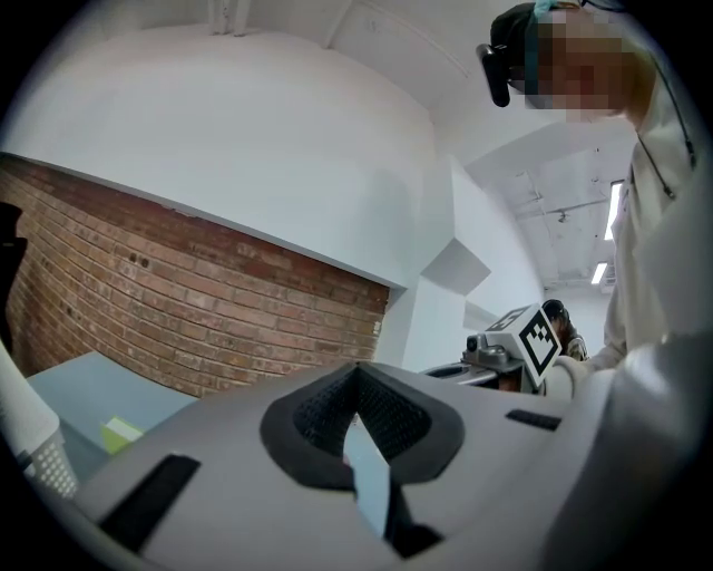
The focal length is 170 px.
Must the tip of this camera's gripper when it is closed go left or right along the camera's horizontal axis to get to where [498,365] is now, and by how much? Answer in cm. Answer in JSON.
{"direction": "right", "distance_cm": 13.8}

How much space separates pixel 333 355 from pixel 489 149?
1.262 m

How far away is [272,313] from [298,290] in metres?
0.135

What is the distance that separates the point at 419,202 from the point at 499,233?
1.344 meters

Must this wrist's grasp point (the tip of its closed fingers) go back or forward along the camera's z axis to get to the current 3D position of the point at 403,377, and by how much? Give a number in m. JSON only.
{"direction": "back", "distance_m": 0.027}

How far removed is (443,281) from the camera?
2.489 feet

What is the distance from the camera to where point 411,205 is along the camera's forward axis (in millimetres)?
797

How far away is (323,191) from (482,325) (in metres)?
1.691

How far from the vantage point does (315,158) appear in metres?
0.571

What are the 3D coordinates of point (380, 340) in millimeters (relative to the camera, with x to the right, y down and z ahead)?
(122, 286, 793)

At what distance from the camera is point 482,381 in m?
0.120

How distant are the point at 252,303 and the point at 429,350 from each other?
770mm

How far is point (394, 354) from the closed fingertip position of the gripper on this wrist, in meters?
0.649

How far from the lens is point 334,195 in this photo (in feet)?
1.977

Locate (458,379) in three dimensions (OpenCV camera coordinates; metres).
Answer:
(0.102, 0.097, 0.138)

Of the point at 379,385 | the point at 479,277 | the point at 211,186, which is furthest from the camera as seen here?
the point at 479,277

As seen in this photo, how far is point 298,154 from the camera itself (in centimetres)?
53.7

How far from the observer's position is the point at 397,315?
751mm

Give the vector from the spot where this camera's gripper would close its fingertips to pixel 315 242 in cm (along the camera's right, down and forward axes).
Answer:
(-14.4, -19.0, 45.1)

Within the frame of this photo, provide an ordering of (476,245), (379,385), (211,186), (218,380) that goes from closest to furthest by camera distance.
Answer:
(379,385)
(211,186)
(218,380)
(476,245)

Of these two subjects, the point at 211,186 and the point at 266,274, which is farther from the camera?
the point at 266,274

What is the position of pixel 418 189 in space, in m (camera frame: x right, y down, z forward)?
(0.351, -0.521, 0.839)

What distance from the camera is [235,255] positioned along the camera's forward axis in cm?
54.7

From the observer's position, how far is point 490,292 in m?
1.151

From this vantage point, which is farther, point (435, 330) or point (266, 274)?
point (435, 330)

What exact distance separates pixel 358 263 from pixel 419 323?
36.6 cm

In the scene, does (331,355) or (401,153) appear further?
(401,153)
